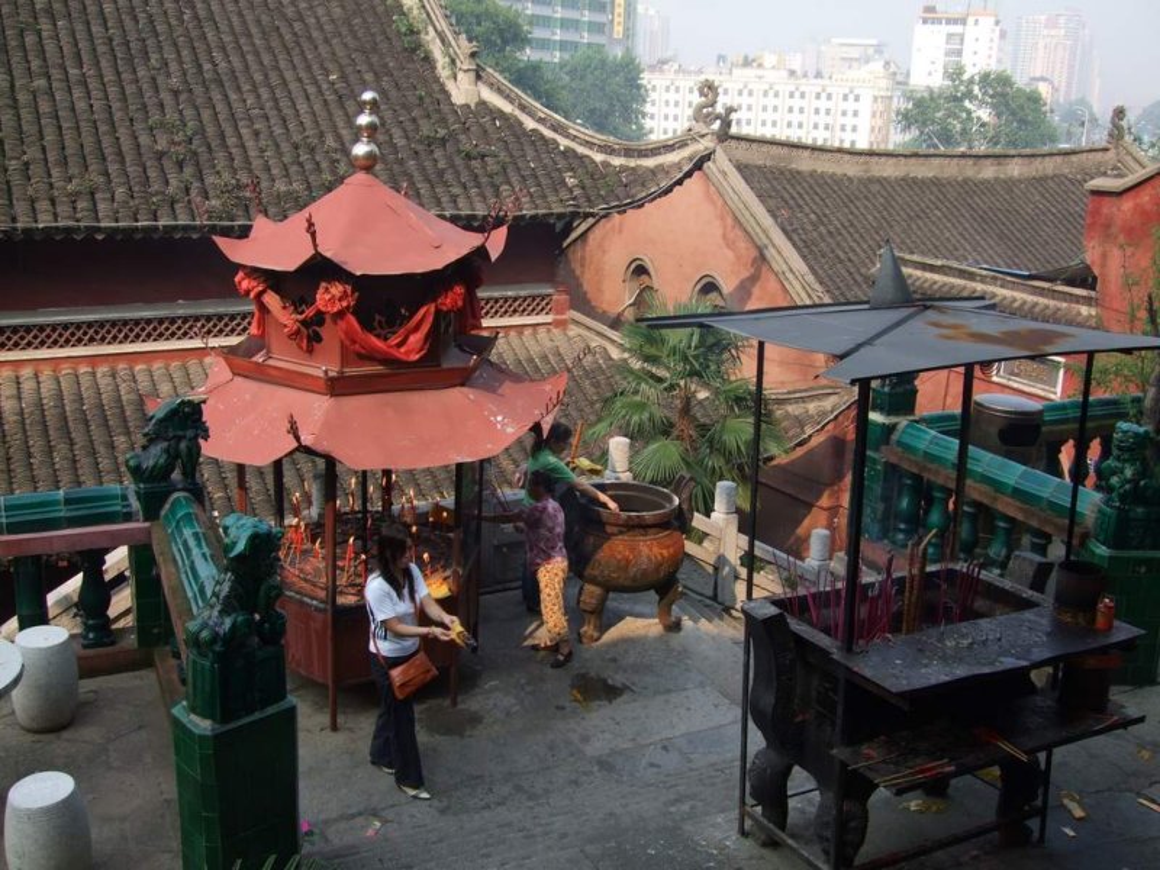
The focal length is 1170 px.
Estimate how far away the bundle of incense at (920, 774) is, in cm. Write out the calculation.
Edge pixels: (878, 784), (955, 766)
Real span ≈ 33.2 cm
Span in pixels = √((955 - 878)² + (784 - 766)²) = 79 px
Distance from the camera = focal length · real span / span in pixels = 1170 · 33.2 / 79 = 491.7 cm
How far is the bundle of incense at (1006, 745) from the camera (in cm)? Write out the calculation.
Edge pixels: (977, 729), (1028, 759)
Real span ≈ 26.3 cm
Span in pixels = √((1028 - 977)² + (759 - 729)²) = 59 px
Distance from the camera = focal length · real span / span in pixels = 1170 · 26.3 / 59 = 521.5 cm
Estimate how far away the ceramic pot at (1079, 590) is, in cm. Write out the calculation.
Edge pixels: (1079, 559), (1079, 614)
Real span ≈ 26.5 cm
Span in pixels = 614 - 559 = 55 px
Distance from the camera = focal length · real span / span in pixels = 1170 · 26.5 / 55 = 563.7 cm
